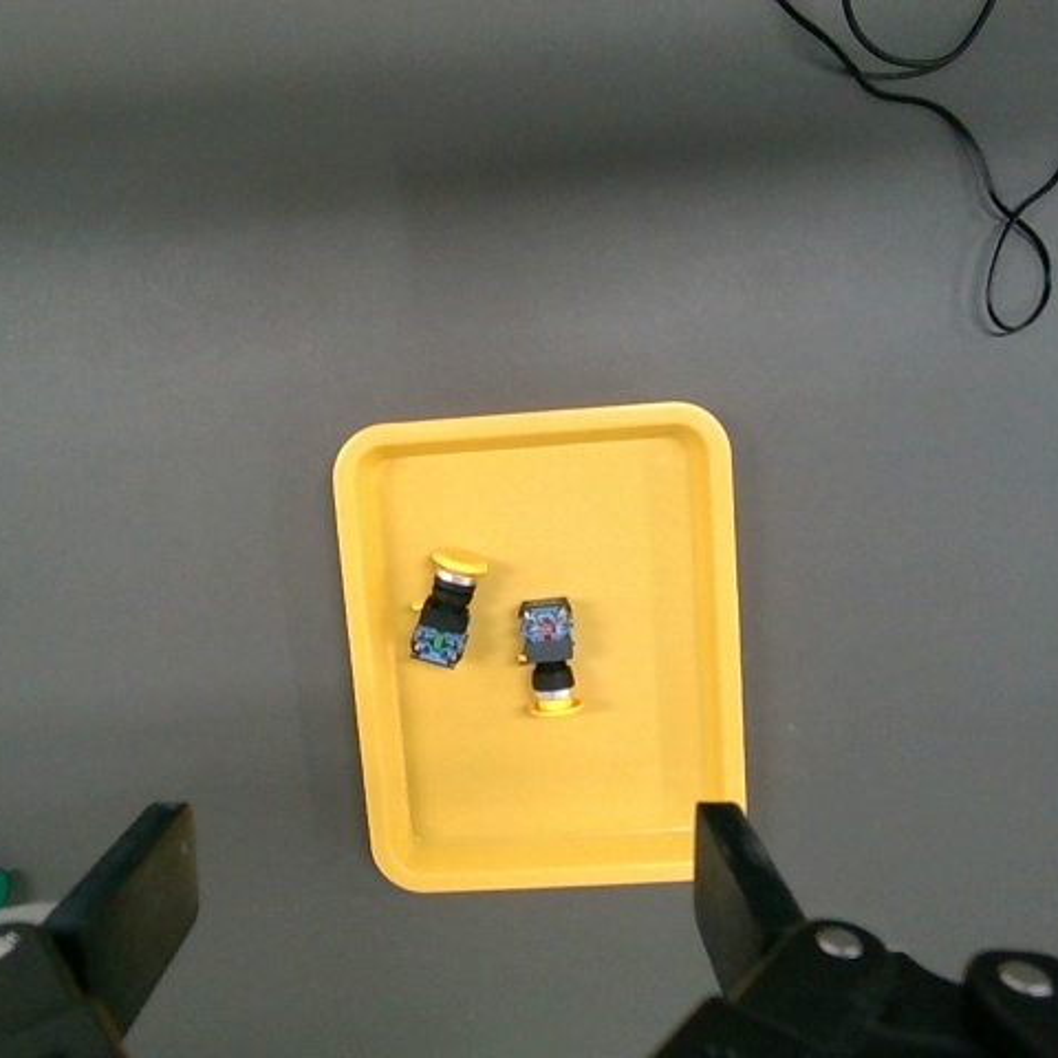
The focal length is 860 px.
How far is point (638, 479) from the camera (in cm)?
59.2
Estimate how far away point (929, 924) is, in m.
0.62
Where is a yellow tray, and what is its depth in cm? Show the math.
Pixel: (598, 508)
Endpoints: (530, 414), (553, 886)
Apparent span = sqrt((553 - 530)^2 + (886 - 414)^2) = 473 px
Physical span: about 33.5 cm
Distance = focal length * physical span / apparent span = 860 * 33.5 / 473 = 60.9 cm
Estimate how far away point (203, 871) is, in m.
0.65
